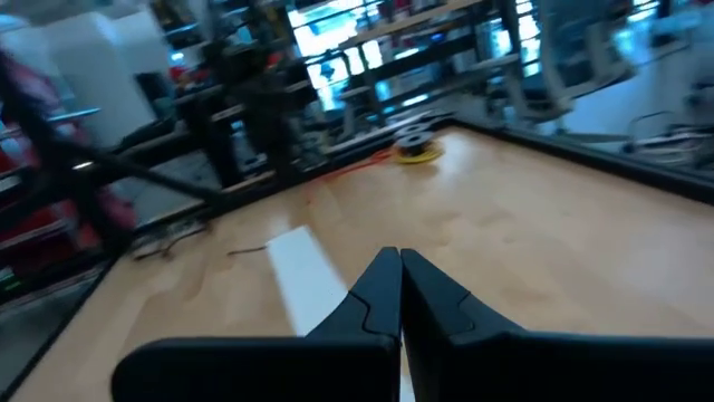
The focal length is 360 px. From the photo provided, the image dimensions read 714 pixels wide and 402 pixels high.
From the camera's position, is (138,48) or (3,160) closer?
(3,160)

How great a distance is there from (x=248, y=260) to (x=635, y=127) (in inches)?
108.11

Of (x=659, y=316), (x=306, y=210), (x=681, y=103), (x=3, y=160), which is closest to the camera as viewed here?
(x=659, y=316)

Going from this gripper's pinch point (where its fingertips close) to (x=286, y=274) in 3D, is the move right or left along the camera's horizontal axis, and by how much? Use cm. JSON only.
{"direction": "left", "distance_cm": 10.4}

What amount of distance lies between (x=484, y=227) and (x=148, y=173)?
0.640 meters

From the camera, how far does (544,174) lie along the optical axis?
1.597 ft

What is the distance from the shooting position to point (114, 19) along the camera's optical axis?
3.419m

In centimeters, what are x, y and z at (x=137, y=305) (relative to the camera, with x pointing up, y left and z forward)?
(-14.7, 32.0, 51.6)

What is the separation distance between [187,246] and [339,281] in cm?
38.3

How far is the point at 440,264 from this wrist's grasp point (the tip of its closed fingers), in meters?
0.296

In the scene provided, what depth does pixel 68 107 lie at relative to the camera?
2.722 metres

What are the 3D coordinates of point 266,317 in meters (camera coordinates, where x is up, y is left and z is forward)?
(-0.128, 0.105, 0.403)

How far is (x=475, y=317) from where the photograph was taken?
64 millimetres

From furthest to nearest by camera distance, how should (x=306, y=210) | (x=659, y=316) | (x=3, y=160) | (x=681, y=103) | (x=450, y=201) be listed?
(x=681, y=103), (x=3, y=160), (x=306, y=210), (x=450, y=201), (x=659, y=316)

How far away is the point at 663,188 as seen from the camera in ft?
1.242

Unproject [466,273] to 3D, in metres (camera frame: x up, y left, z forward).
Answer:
(-0.071, -0.107, 0.365)

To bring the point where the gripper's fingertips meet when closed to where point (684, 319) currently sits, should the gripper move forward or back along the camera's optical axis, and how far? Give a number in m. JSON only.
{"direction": "forward", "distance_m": 0.141}

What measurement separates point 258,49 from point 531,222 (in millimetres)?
479

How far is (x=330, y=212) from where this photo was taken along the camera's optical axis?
23.69 inches

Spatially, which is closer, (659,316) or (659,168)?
(659,316)

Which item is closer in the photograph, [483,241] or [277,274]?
[483,241]

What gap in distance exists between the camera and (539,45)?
163.4 centimetres

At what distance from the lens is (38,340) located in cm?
50.9

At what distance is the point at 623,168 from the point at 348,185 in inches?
16.53

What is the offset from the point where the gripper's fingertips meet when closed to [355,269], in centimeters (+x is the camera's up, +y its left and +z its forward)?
(-6.1, 1.7, 32.4)

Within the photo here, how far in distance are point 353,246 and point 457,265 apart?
0.152 metres

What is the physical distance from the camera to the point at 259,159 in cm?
74.0
